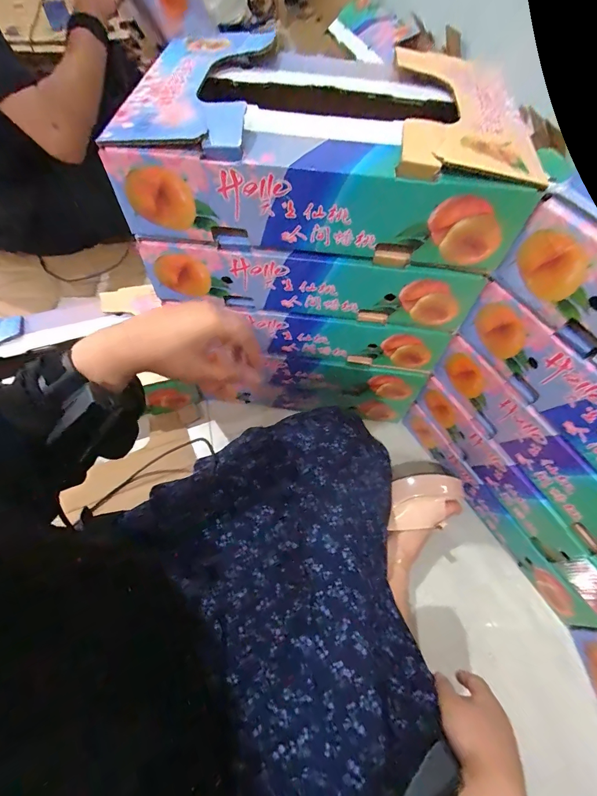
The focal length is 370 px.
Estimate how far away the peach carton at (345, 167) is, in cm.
40.6
